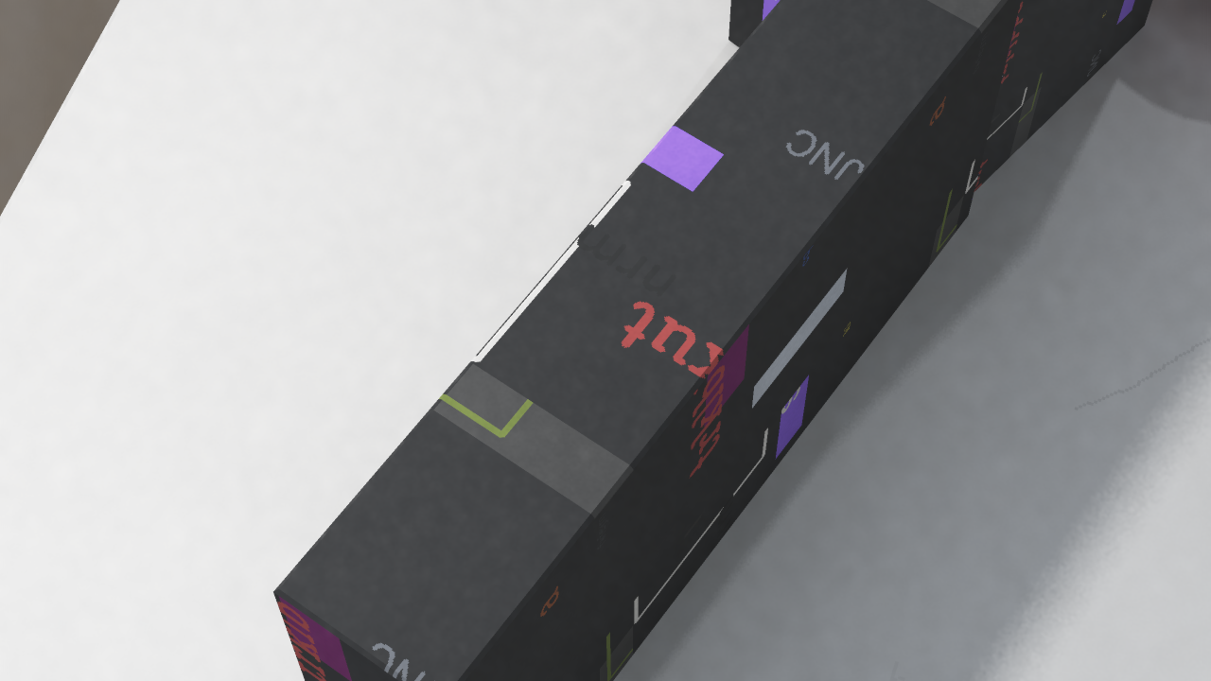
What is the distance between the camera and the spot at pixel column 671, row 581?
463 millimetres
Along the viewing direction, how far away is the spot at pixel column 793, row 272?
413 millimetres
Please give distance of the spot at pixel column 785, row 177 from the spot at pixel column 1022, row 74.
98 millimetres
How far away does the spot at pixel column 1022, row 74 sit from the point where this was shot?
495 millimetres
